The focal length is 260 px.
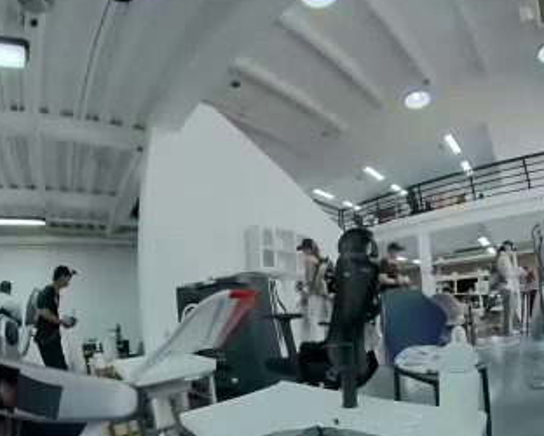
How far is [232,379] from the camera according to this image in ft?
5.520

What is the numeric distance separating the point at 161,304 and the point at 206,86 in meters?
1.602

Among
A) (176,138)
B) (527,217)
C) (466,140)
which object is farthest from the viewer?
(466,140)

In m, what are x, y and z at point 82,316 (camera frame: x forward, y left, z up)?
(3.790, 3.162, -1.366)

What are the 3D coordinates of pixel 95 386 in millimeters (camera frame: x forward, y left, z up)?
(129, 115, -92)

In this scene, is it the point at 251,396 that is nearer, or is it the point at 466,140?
the point at 251,396

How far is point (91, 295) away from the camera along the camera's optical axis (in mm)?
4001

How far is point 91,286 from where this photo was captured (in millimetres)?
4057

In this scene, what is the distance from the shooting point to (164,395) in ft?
3.983

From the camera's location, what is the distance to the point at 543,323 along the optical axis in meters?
0.980

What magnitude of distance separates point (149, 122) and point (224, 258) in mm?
1623

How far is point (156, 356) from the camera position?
171mm

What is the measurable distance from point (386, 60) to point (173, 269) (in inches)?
230.14

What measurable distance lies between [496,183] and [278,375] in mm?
5807

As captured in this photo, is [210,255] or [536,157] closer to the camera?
[210,255]

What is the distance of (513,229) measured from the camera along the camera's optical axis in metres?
4.035

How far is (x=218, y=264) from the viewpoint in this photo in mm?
3065

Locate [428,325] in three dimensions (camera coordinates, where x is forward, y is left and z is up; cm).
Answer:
(117.9, -84.8, -55.0)

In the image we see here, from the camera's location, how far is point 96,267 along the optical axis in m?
4.222

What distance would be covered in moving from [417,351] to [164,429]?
1724mm

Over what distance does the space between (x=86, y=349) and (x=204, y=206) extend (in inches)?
76.91

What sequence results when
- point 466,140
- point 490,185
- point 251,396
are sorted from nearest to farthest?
point 251,396
point 490,185
point 466,140

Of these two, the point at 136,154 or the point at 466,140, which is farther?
the point at 466,140
